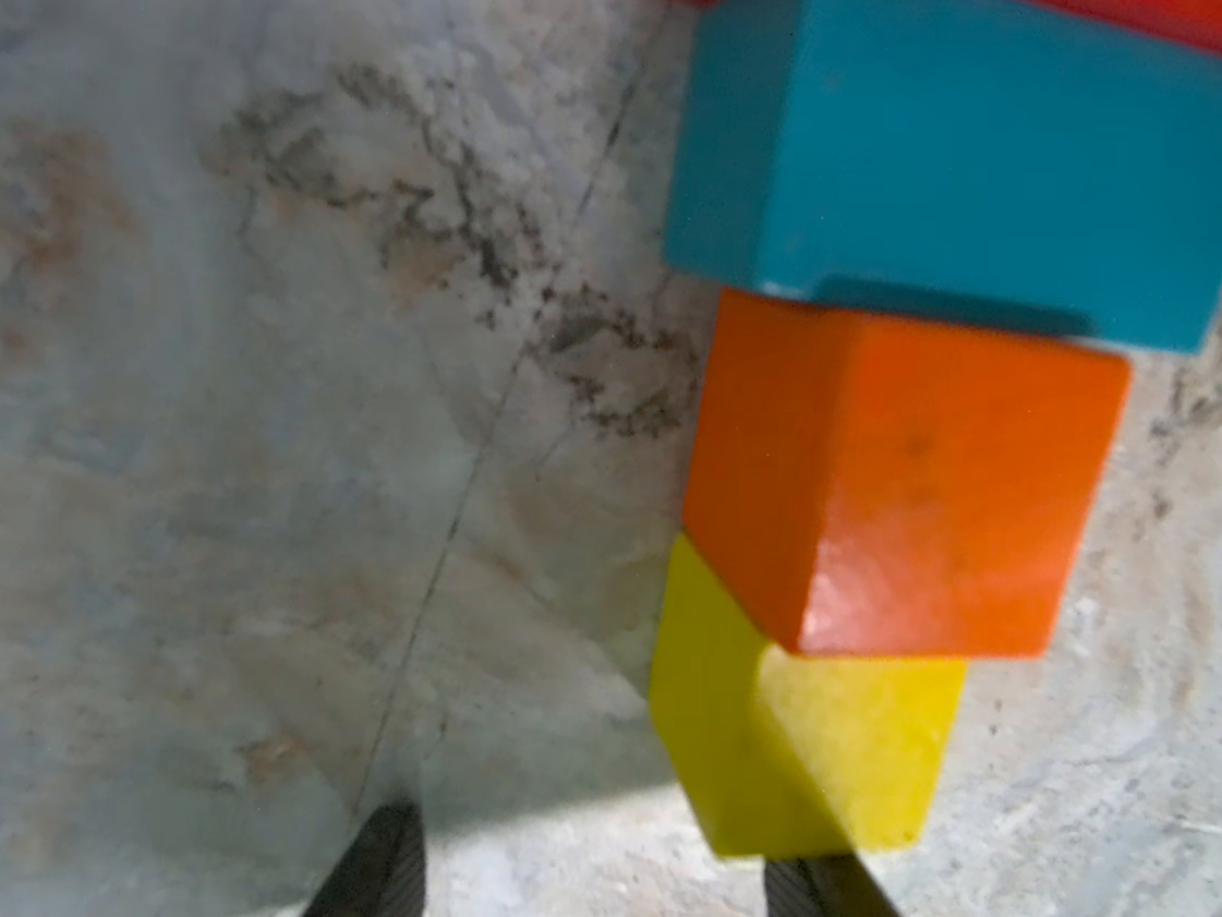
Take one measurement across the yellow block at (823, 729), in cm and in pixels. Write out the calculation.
Actual size ≈ 3.3 cm
Edge pixels: (649, 681), (943, 763)
Apparent size = √((943 − 649)² + (763 − 681)²) = 305 px
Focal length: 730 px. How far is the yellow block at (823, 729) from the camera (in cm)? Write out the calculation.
Depth = focal length × actual size / apparent size = 730 × 3.3 / 305 = 7.9 cm
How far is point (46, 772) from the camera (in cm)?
8.4
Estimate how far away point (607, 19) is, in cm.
7.5
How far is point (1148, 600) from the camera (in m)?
0.114
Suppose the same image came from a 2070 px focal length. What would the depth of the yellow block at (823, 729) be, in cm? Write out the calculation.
Depth = focal length × actual size / apparent size = 2070 × 3.3 / 305 = 22.4 cm
